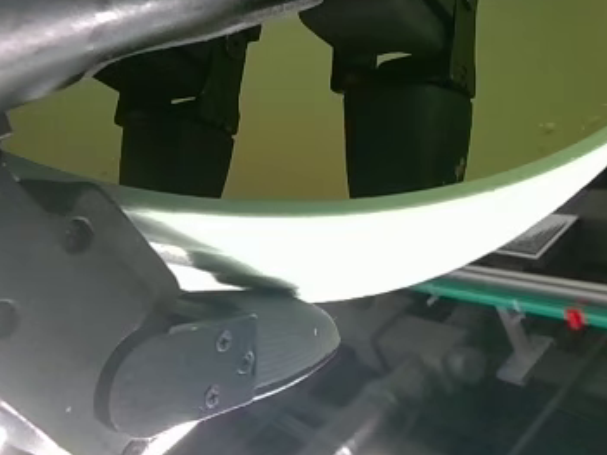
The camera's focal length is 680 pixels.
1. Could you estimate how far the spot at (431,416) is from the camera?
Depth: 310.3 cm.
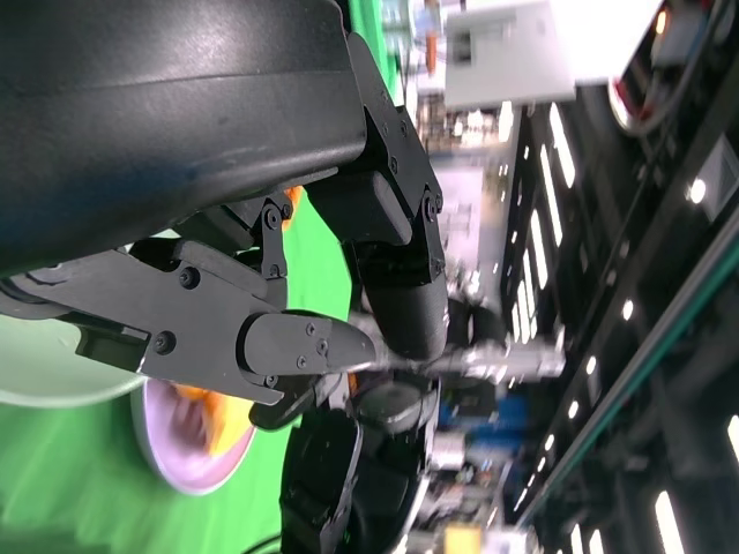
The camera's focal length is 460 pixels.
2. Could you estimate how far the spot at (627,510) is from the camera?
Depth: 430.7 cm.
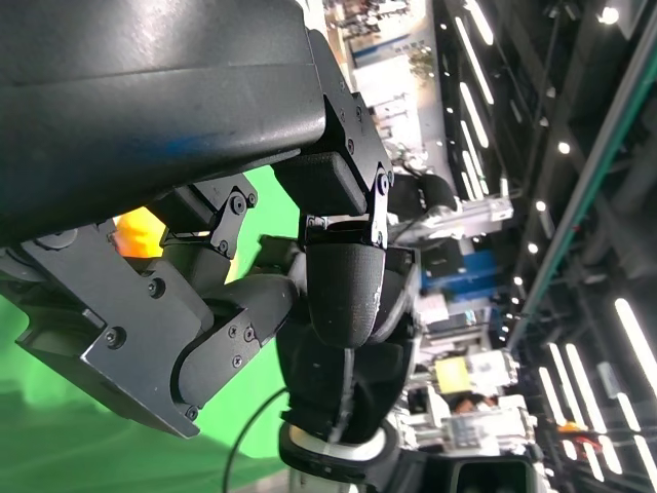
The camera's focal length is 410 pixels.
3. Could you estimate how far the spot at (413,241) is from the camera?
Depth: 282.3 cm.
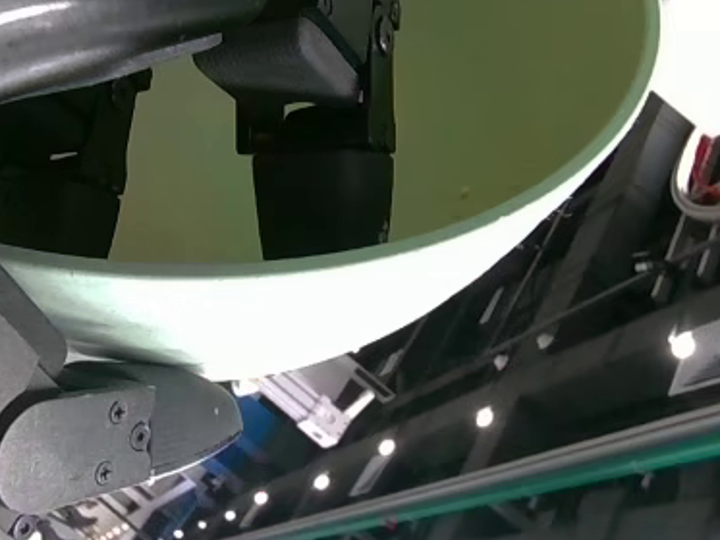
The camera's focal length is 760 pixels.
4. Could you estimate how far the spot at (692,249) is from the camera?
Depth: 400.4 cm.
